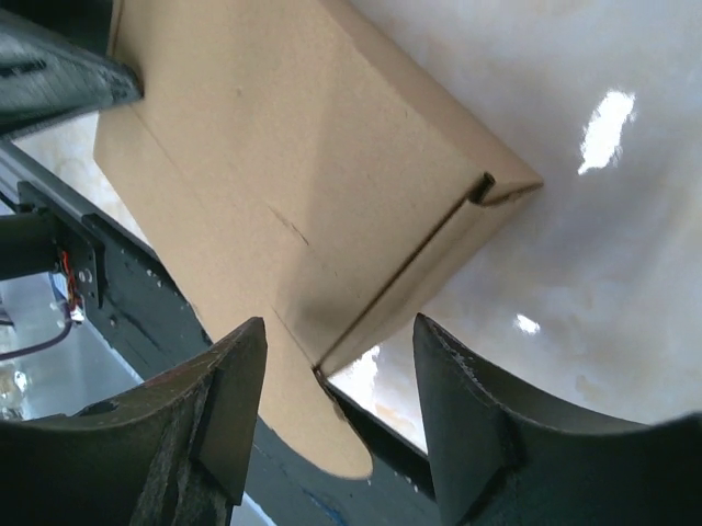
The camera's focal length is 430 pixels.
**What's the distance from my viewpoint to the spot at (x=189, y=29)? [mm] A rough figure will do.**
158

**Along the viewing direction, how far away is the spot at (x=369, y=178)? [mm] A rough figure will do.**
121

**Need the closer of the spot at (x=623, y=27) and the spot at (x=191, y=127) to the camera.**
spot at (x=623, y=27)

**Is the spot at (x=201, y=240) or the spot at (x=37, y=409) the nearer one?**
spot at (x=201, y=240)

**What's the camera depth reading for the spot at (x=181, y=76)? [mm] A rough figure will do.**
167

